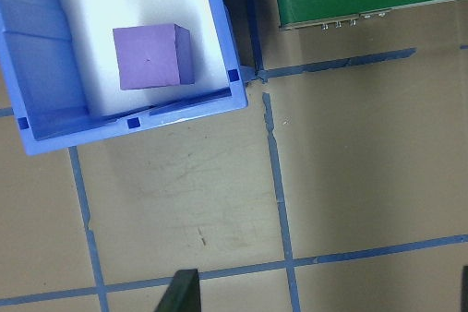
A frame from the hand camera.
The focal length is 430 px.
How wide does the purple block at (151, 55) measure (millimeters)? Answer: 74 mm
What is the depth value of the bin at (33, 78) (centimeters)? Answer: 39.4 cm
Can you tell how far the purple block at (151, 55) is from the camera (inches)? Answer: 16.2 in
